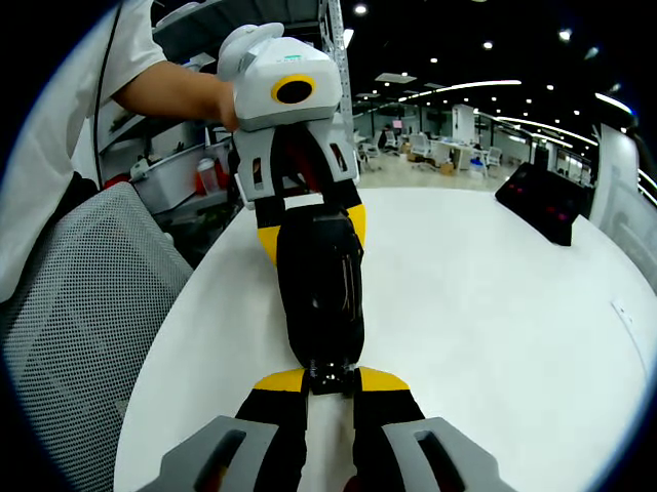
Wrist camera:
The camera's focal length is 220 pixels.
the metal blade hook at (x=331, y=376) ↔ the spot at (x=414, y=85) distance ... 5.745 meters.
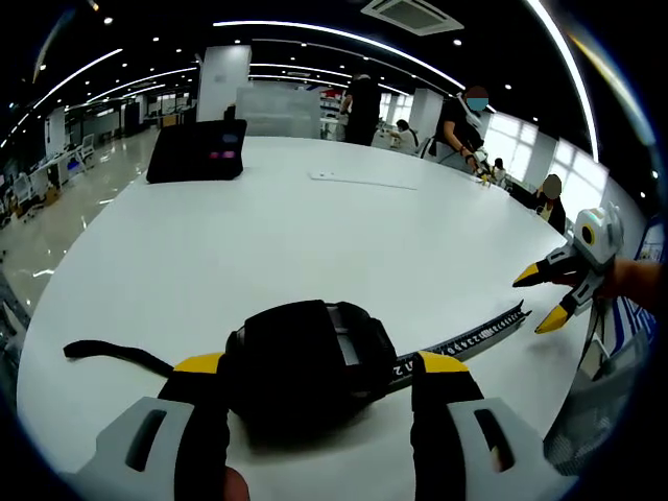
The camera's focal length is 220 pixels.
the spot at (x=424, y=321) ↔ the case at (x=308, y=356) distance ... 0.168 meters.
